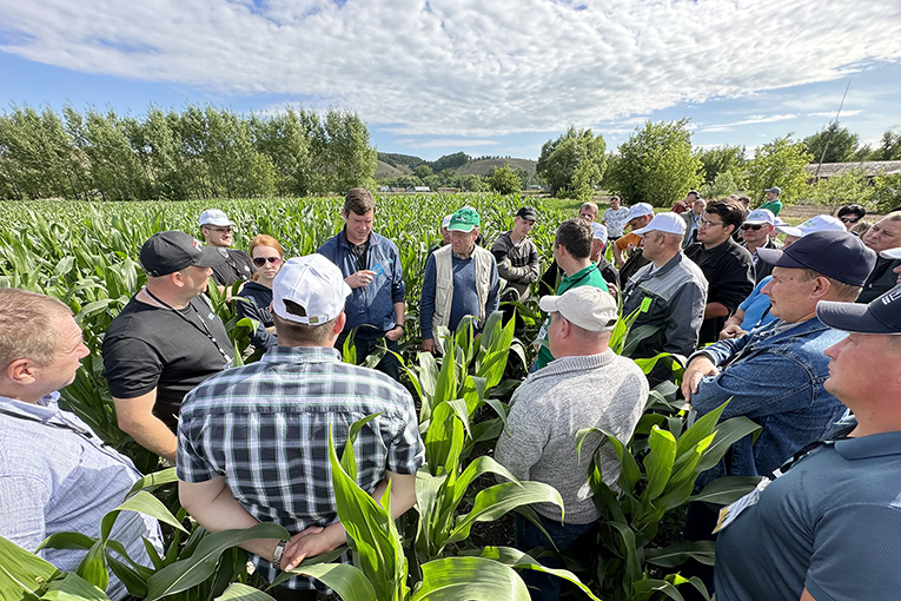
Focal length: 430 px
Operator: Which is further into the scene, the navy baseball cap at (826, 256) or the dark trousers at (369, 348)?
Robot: The dark trousers
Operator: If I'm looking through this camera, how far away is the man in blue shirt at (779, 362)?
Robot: About 1027 mm
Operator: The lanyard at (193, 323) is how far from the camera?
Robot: About 1356 mm
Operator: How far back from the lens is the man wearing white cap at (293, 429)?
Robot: About 800 mm
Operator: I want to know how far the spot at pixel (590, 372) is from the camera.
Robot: About 1053 mm
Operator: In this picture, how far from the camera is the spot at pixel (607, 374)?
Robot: About 1062 mm
